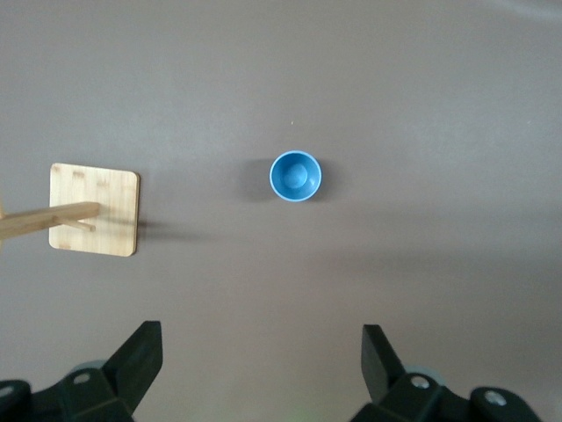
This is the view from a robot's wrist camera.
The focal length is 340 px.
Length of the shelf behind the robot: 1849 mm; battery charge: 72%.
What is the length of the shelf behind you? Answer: The shelf behind me is 1849 mm long.
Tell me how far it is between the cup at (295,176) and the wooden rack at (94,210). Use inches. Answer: 14.5
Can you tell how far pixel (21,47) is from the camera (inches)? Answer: 23.6
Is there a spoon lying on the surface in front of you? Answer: No, I don't see a spoon on the surface.
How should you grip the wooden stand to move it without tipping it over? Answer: I should grip its upright post firmly and keep it vertical while lifting and setting it down gently.
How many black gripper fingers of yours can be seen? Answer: Two black gripper fingers can be seen.
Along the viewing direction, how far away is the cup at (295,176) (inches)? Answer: 24.5
